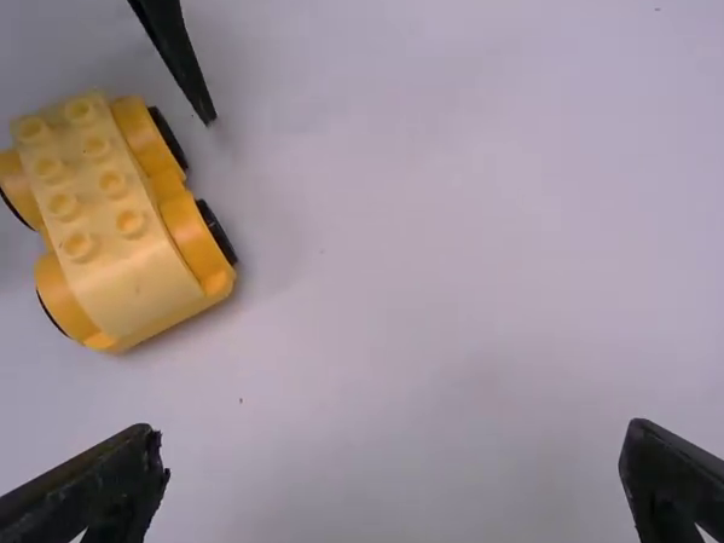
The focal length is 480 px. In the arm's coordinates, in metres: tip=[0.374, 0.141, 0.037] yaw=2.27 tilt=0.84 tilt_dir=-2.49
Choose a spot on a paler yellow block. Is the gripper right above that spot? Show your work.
Paler yellow block: at (140, 256)
Spot straight below the gripper: (381, 457)
Offset right in the image ≈ -0.075 m
Offset up in the image ≈ 0.057 m
Image right, in the arm's axes = (cos(yaw), sin(yaw)) = (cos(2.27), sin(2.27)) = (-0.644, 0.765)
Image up, in the arm's axes = (-sin(yaw), cos(yaw)) = (-0.765, -0.644)
Move = offset right × image right + offset up × image up = -0.075 × (-0.644, 0.765) + 0.057 × (-0.765, -0.644) = (0.005, -0.094) m
New position = tip + move = (0.374, 0.141) + (0.005, -0.094) = (0.379, 0.047) m
Distance to move = √(0.005² + (-0.094)²) = 0.094 m
Lined up (within 0.02 m)? 0.094 ≥ 0.02, so no
